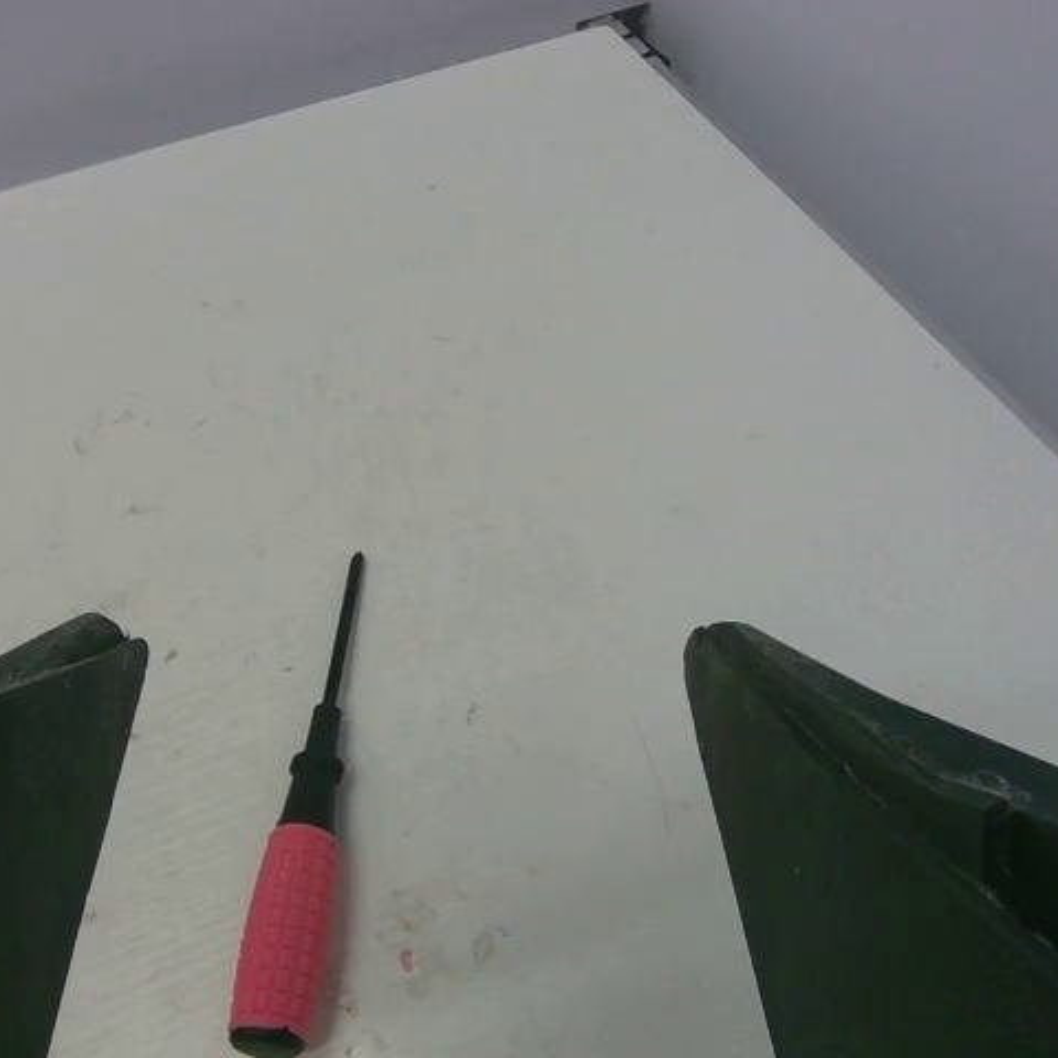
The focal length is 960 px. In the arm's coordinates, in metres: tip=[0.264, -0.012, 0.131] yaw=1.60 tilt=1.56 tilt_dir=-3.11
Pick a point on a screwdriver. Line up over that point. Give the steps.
Screwdriver: pixel (298, 876)
Spot straight below the gripper: (480, 915)
Gap right in the image ≈ -0.046 m
Gap up in the image ≈ 0.007 m
Image right, in the arm's axes = (cos(yaw), sin(yaw)) = (cos(1.60), sin(1.60)) = (-0.029, 1.000)
Image up, in the arm's axes = (-sin(yaw), cos(yaw)) = (-1.000, -0.029)
Move = gap right × image right + gap up × image up = -0.046 × (-0.029, 1.000) + 0.007 × (-1.000, -0.029) = (-0.006, -0.046) m
Goal = tip + move = (0.264, -0.012) + (-0.006, -0.046) = (0.258, -0.058) m
Distance to move = √((-0.006)² + (-0.046)²) = 0.046 m
Already lined up (within 0.02 m)? 0.046 ≥ 0.02, so no
